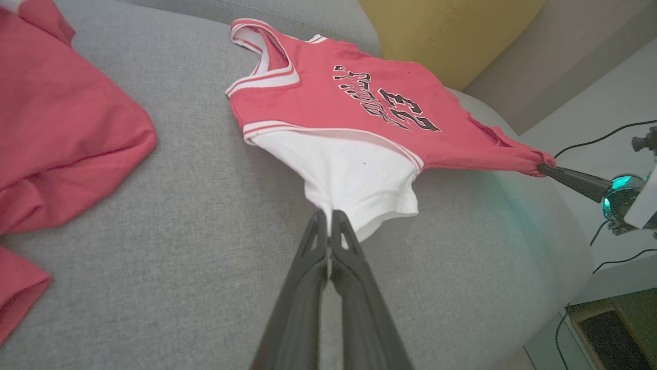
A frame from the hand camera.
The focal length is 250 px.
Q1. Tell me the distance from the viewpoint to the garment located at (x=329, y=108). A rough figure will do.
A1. 26 cm

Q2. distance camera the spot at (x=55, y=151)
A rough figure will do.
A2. 14 cm

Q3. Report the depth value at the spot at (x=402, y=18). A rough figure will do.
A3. 64 cm

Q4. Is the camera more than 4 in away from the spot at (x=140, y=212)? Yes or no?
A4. yes

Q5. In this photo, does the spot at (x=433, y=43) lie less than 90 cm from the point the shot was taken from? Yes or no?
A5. yes

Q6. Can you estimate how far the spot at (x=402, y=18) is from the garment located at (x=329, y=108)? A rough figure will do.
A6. 56 cm

